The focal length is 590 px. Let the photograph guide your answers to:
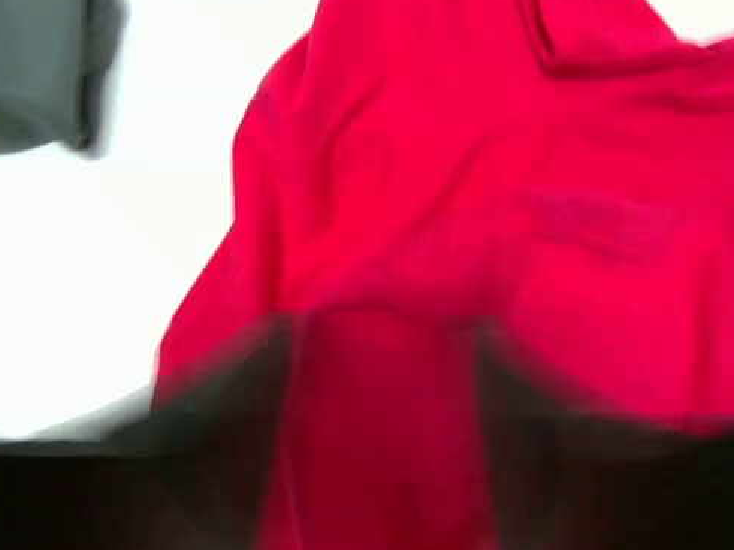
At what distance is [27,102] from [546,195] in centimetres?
21.4

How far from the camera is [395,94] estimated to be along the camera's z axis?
0.248 m

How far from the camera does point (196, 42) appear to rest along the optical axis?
0.269 meters

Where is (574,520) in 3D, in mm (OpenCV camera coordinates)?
(22, 26, 62)

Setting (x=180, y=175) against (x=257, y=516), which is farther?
(x=180, y=175)

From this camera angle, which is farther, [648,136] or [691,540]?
[648,136]

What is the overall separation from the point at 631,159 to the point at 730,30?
7.3cm

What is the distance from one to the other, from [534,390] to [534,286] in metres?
0.156

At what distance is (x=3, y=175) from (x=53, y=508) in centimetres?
27.1

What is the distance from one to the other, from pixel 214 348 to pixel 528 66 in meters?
0.179

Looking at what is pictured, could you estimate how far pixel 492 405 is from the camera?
11.7cm

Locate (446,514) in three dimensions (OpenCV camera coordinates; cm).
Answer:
(3.2, 9.5, 23.4)

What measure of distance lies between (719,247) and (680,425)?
0.076 metres

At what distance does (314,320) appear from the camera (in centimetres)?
24.2

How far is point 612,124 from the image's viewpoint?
242 mm

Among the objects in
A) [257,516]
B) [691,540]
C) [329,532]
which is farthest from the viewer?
[329,532]

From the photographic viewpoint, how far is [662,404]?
0.232 m

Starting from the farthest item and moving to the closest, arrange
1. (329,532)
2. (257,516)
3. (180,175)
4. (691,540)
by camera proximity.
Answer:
(180,175) > (329,532) > (257,516) > (691,540)

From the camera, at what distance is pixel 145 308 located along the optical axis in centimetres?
26.9

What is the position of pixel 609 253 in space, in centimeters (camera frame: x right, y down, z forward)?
(10.2, -0.9, 24.2)

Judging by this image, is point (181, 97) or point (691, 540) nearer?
point (691, 540)

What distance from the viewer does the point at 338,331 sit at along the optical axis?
241mm

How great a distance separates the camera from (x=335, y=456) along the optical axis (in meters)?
0.234
